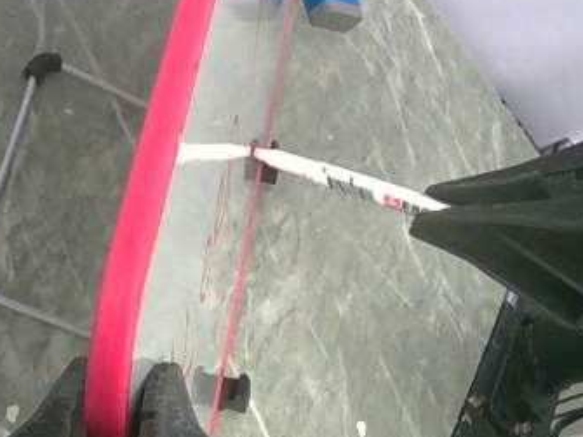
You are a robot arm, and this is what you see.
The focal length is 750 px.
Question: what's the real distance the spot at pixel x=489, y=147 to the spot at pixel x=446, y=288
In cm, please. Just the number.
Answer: 18.5

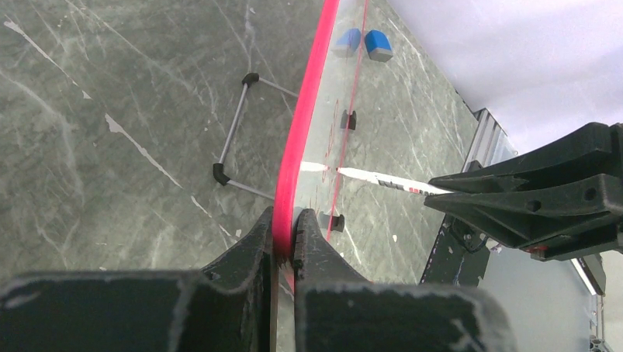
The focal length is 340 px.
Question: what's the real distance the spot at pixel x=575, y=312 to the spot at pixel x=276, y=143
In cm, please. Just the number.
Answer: 79.6

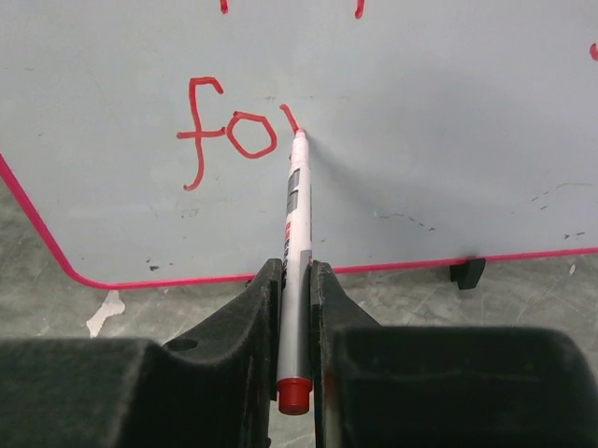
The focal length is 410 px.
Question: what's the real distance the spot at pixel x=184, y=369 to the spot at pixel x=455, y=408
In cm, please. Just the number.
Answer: 2.8

